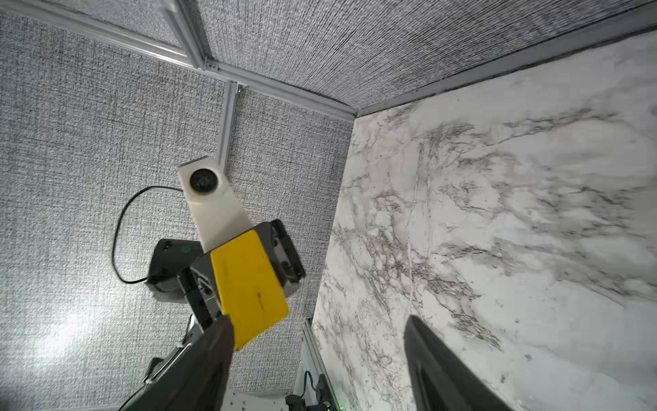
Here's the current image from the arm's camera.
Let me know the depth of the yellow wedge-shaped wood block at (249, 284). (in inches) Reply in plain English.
Roughly 4.8 inches from the viewpoint.
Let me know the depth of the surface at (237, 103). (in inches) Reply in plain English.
Roughly 27.4 inches from the viewpoint.
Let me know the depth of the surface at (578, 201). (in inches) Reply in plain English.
Roughly 8.9 inches from the viewpoint.
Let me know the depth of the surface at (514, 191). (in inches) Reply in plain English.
Roughly 11.1 inches from the viewpoint.
